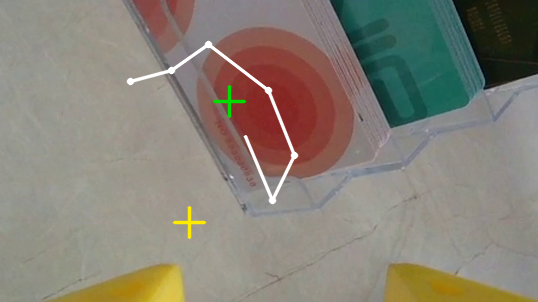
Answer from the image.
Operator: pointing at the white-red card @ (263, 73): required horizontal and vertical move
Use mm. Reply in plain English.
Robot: Move the gripper 6 mm to the left and 16 mm up.
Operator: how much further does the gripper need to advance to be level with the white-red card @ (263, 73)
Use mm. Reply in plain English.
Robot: 73 mm more.
